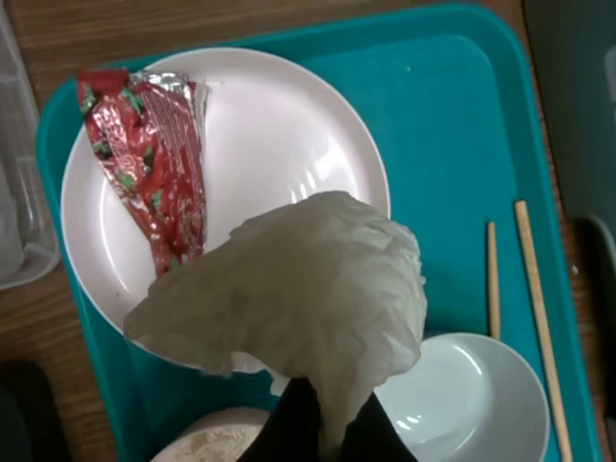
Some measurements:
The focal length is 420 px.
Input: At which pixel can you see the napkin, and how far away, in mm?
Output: (302, 288), 100 millimetres
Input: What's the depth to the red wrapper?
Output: 230 millimetres
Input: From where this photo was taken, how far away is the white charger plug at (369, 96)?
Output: This image doesn't seem to have a white charger plug in it.
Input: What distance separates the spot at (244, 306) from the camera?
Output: 108 millimetres
